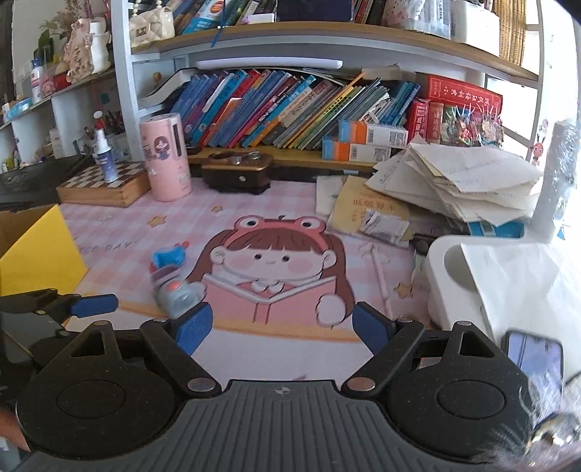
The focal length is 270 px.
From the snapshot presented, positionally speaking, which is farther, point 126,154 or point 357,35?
point 126,154

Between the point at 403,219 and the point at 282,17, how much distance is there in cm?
43.3

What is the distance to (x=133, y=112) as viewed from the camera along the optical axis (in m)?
0.497

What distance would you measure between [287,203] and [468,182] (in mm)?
293

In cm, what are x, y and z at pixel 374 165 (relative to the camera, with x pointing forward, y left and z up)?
(49.9, -18.5, 14.9)

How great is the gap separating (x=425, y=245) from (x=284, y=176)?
1.060 ft

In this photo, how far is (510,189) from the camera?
269 millimetres

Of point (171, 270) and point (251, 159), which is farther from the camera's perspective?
point (251, 159)

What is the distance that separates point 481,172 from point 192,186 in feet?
1.736

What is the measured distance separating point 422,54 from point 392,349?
627 mm

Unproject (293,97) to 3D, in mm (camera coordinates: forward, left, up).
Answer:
(511, -26, 300)

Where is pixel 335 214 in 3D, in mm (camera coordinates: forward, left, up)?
(411, -84, 41)

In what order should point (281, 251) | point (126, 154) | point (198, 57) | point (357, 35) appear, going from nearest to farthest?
1. point (281, 251)
2. point (357, 35)
3. point (198, 57)
4. point (126, 154)

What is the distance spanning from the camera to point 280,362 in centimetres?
22.8

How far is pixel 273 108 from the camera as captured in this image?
1.748 feet

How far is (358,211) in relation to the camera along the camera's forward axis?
0.419 meters

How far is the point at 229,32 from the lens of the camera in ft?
1.275

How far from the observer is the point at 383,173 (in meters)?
0.475

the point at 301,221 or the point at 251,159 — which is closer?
the point at 301,221

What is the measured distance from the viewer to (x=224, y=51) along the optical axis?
550 mm

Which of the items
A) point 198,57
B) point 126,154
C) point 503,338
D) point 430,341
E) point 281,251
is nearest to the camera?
point 430,341

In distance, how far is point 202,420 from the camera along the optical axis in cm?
4.3

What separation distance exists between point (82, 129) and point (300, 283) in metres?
0.939
